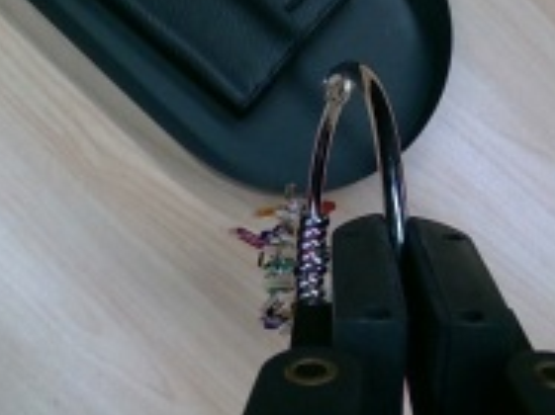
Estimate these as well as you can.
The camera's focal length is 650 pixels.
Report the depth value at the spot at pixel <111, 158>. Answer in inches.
I'd estimate 13.2 inches.
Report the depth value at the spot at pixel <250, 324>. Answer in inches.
I'd estimate 13.1 inches.
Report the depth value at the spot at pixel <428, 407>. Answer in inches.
I'd estimate 3.2 inches.
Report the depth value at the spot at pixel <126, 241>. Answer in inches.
I'd estimate 13.1 inches.
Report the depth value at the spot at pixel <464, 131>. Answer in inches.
I'd estimate 13.6 inches.
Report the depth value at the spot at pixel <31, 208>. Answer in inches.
I'd estimate 13.0 inches.
